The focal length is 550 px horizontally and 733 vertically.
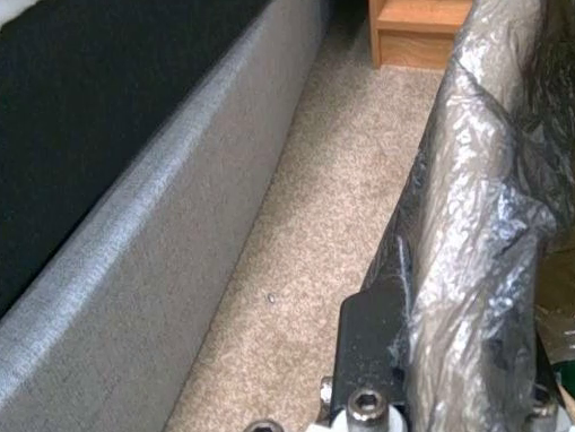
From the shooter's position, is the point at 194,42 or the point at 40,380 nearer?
the point at 40,380

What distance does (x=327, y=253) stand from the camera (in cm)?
67.7

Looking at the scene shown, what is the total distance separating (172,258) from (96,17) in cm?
18.0

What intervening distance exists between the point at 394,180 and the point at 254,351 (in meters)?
0.271

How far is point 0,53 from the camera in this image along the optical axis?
0.381 metres

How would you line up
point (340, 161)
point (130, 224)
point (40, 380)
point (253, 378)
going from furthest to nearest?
1. point (340, 161)
2. point (253, 378)
3. point (130, 224)
4. point (40, 380)

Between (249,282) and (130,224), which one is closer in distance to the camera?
(130,224)

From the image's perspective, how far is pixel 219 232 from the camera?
2.082 feet

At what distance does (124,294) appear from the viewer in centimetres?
49.2

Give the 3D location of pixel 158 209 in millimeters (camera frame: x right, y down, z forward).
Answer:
(-113, -4, 522)

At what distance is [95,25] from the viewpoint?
0.444m

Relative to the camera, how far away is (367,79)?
0.913 meters

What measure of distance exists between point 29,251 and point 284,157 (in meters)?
0.426

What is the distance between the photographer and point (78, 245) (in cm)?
47.2

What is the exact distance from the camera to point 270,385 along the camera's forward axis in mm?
576

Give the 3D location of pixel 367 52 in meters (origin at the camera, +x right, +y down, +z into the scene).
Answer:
(0.140, -0.212, 0.955)

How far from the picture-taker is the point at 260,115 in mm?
711

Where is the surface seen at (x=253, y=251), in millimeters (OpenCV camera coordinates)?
(-39, 34, 701)

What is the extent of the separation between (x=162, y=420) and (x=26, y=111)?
0.257m

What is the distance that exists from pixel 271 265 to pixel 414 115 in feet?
1.007

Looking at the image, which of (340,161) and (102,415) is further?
(340,161)

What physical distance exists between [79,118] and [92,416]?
17.8cm

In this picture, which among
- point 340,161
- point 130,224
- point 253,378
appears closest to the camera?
point 130,224
